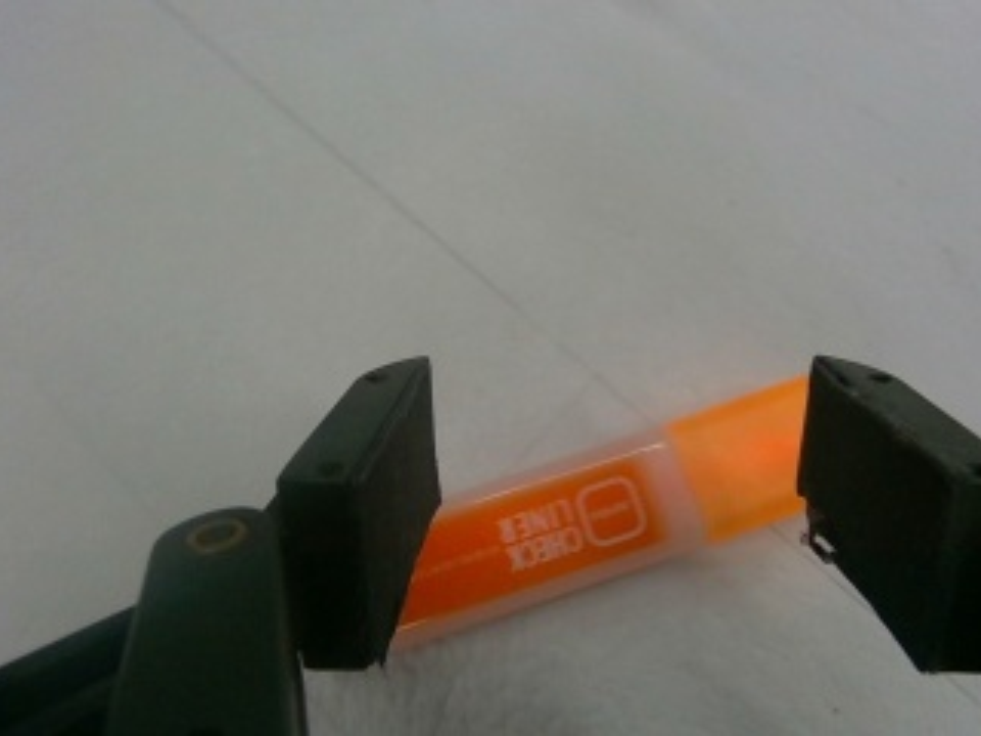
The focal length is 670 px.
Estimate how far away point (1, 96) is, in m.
0.18
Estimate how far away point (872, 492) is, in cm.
8.2
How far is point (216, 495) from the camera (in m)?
0.15
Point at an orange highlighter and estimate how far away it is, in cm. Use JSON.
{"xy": [675, 489], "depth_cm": 13.4}
